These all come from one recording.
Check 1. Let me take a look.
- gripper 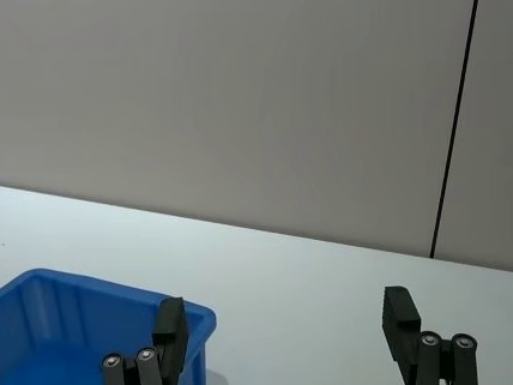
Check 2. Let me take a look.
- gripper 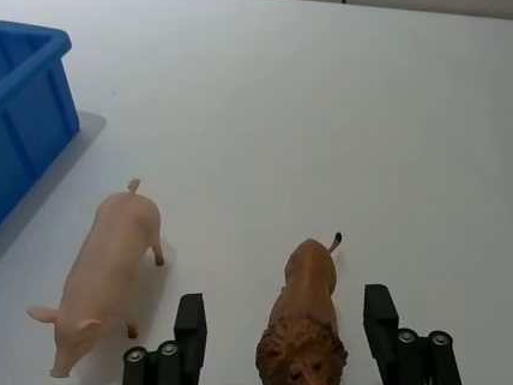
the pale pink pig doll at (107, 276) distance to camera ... 0.206m
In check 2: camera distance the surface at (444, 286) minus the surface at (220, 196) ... -0.051m
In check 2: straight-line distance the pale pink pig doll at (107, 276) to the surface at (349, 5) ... 0.432m
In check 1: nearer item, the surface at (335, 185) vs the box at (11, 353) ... The box at (11, 353)
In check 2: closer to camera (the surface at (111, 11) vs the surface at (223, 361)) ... The surface at (223, 361)
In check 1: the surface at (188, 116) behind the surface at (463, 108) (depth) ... 0.111m
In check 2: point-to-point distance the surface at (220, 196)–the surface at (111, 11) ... 0.305m
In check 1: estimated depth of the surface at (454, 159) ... 0.525m
